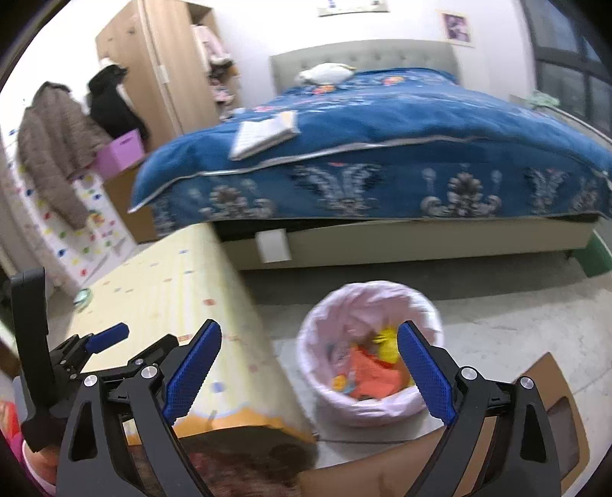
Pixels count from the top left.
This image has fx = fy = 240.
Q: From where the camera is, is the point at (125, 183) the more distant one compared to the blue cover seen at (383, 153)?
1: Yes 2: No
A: 1
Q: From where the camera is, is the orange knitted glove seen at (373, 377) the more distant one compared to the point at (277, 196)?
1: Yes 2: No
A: 2
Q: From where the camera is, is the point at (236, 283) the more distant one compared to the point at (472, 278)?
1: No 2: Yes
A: 1
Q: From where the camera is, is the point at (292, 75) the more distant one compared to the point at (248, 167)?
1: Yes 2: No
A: 1
